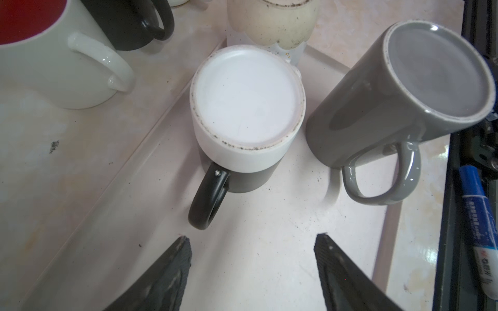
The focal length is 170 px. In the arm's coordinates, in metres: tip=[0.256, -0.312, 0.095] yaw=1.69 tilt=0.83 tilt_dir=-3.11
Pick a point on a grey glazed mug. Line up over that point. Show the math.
Grey glazed mug: at (415, 91)
Spot straight below the gripper: (243, 234)
Error right in the picture ≈ 0.096 m
Error up in the picture ≈ 0.078 m
Picture right, in the arm's axes = (cos(yaw), sin(yaw)) = (cos(1.69), sin(1.69)) = (-0.119, 0.993)
Picture up, in the arm's axes = (-sin(yaw), cos(yaw)) = (-0.993, -0.119)
Move = error right · picture right + error up · picture up = 0.096 · (-0.119, 0.993) + 0.078 · (-0.993, -0.119) = (-0.089, 0.086) m
New position = tip + move = (0.256, -0.312) + (-0.089, 0.086) = (0.167, -0.226) m
Distance to move = √((-0.089)² + 0.086²) = 0.124 m
Lined up before moving (within 0.02 m)? 0.124 ≥ 0.02, so no
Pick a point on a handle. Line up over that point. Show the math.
Handle: at (213, 188)
Spot straight below the gripper: (243, 234)
Error right in the picture ≈ -0.023 m
Error up in the picture ≈ 0.033 m
Picture right, in the arm's axes = (cos(yaw), sin(yaw)) = (cos(1.69), sin(1.69)) = (-0.119, 0.993)
Picture up, in the arm's axes = (-sin(yaw), cos(yaw)) = (-0.993, -0.119)
Move = error right · picture right + error up · picture up = -0.023 · (-0.119, 0.993) + 0.033 · (-0.993, -0.119) = (-0.030, -0.027) m
New position = tip + move = (0.256, -0.312) + (-0.030, -0.027) = (0.226, -0.339) m
Distance to move = √((-0.030)² + (-0.027)²) = 0.040 m
Lined up before moving (within 0.02 m)? 0.040 ≥ 0.02, so no
